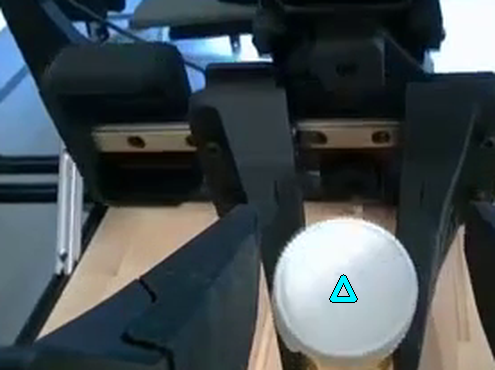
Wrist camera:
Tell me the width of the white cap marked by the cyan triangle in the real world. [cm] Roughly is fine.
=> 3
